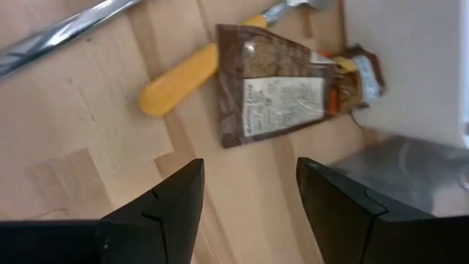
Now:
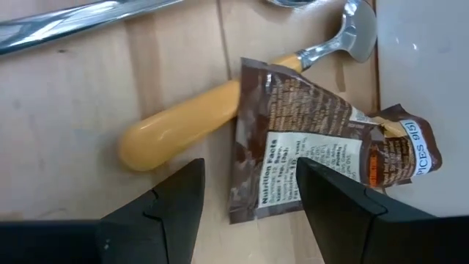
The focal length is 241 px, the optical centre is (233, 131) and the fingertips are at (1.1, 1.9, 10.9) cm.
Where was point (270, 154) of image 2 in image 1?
[248, 96]
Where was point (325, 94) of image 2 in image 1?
[287, 44]
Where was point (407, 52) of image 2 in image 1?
out of view
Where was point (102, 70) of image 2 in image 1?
[117, 48]
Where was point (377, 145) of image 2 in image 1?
[336, 80]
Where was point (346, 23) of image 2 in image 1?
out of view
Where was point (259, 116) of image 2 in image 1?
[235, 68]
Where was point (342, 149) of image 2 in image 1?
[306, 86]
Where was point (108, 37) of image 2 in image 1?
[116, 24]
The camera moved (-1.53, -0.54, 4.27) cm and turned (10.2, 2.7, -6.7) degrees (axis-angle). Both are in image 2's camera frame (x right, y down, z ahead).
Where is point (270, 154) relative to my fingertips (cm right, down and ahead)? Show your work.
Match in image 1: (248, 96)
Lens distortion: small
Corrected for the turn = (248, 96) rotated by (-10.2, -2.7, 6.7) degrees = (238, 140)
Parallax in x = 238 − 270 = -32 px
Pixels from centre = 238 − 233 = 5 px
Depth = (focal length × move right − pixels from centre × move ahead) ÷ parallax = (241 × (-1.53) − 5 × 4.27) ÷ (-32) = (-368.73 − 21.35) ÷ (-32) = -390.08 ÷ (-32) = 12.2 cm
Right of the camera = (x − centre x) × depth ÷ focal length = (270 − 233) × 12.2 ÷ 241 = 1.9 cm
Down from the camera = (y − centre y) × depth ÷ focal length = (154 − 131) × 12.2 ÷ 241 = 1.2 cm
From the fingertips = (right, down, depth) − fingertips = (1.9, 1.2, 12.2) − (1.1, 1.9, 10.9) = (0.8, -0.7, 1.3) cm
Would closing now pinch that exact spot? maybe
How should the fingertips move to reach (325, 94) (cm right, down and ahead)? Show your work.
Match in image 1: (287, 44)
Lens distortion: small
Corrected for the turn = (287, 44) rotated by (-10.2, -2.7, 6.7) degrees = (280, 96)
Parallax in x = 280 − 325 = -45 px
Pixels from centre = 280 − 233 = 47 px
Depth = (focal length × move right − pixels from centre × move ahead) ÷ parallax = (241 × (-1.53) − 47 × 4.27) ÷ (-45) = (-368.73 − 200.69) ÷ (-45) = -569.42 ÷ (-45) = 12.7 cm
Right of the camera = (x − centre x) × depth ÷ focal length = (325 − 233) × 12.7 ÷ 241 = 4.8 cm
Down from the camera = (y − centre y) × depth ÷ focal length = (94 − 131) × 12.7 ÷ 241 = -1.9 cm
From the fingertips = (right, down, depth) − fingertips = (4.8, -1.9, 12.7) − (1.1, 1.9, 10.9) = (3.7, -3.8, 1.8) cm
Would closing now pinch that exact spot? no
